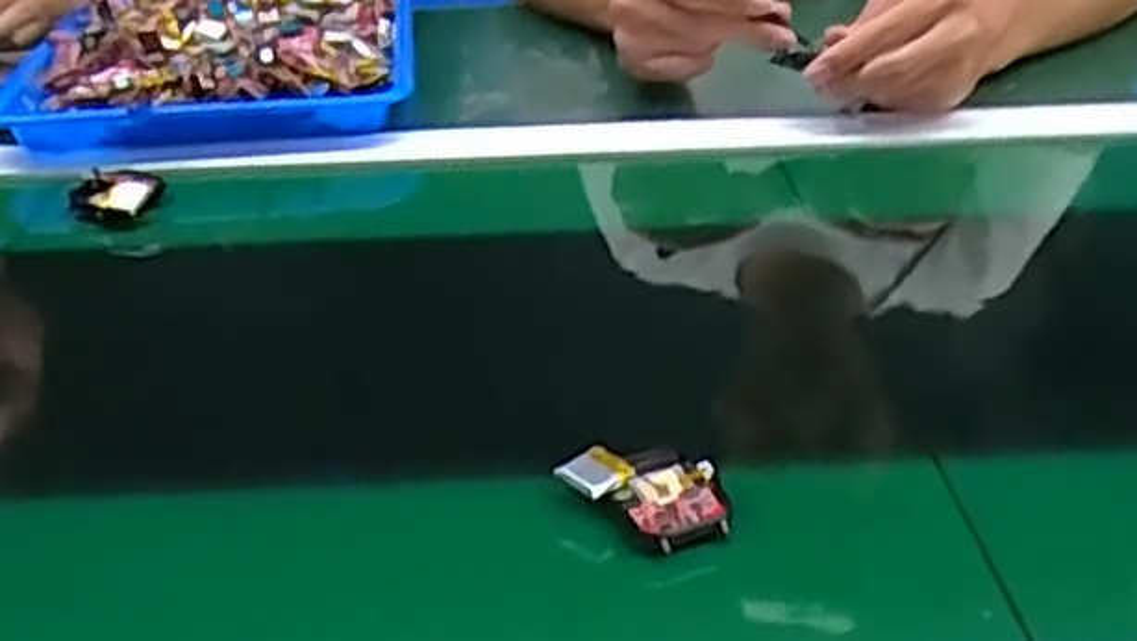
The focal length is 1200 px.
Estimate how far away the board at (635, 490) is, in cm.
40.9
